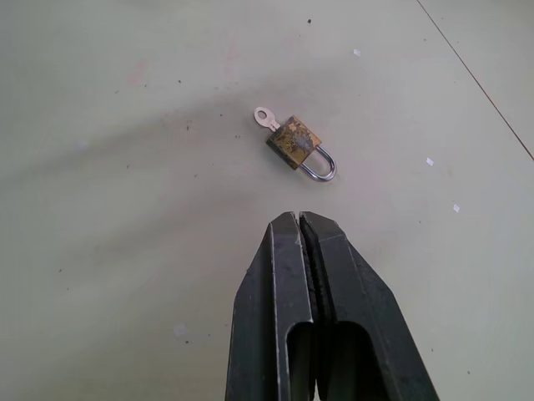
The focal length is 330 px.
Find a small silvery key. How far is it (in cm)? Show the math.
Position in the image: (265, 119)
Opposite edges: (255, 108), (276, 129)
Apparent size = sqrt((276 - 255)**2 + (129 - 108)**2) = 30 px
Real size ~ 1.6 cm
Distance = focal length * real size / apparent size = 330 * 1.6 / 30 = 17.6 cm
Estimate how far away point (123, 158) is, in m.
0.151
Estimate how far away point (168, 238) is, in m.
0.141
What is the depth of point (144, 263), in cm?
13.5
